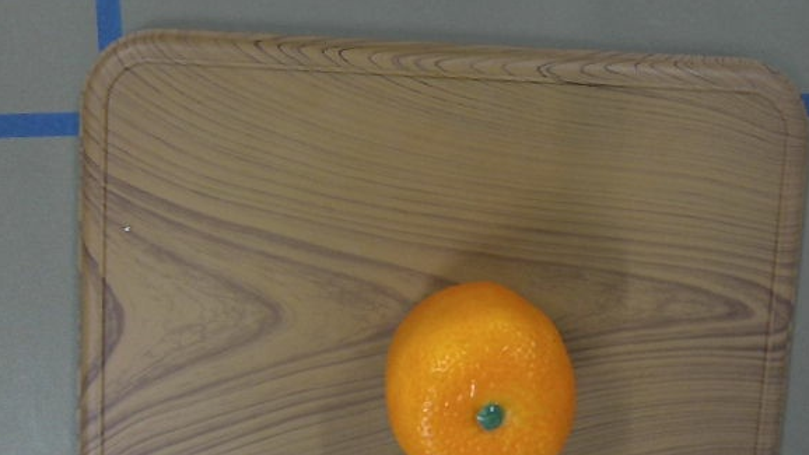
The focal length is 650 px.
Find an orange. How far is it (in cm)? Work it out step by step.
Position in the image: (482, 389)
Endpoints: (387, 385), (574, 385)
Apparent span = 574 - 387 = 187 px
Actual span ~ 6.7 cm
Depth = focal length * actual span / apparent span = 650 * 6.7 / 187 = 23.3 cm
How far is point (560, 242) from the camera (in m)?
0.274
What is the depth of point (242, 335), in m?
0.274
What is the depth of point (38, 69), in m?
0.271
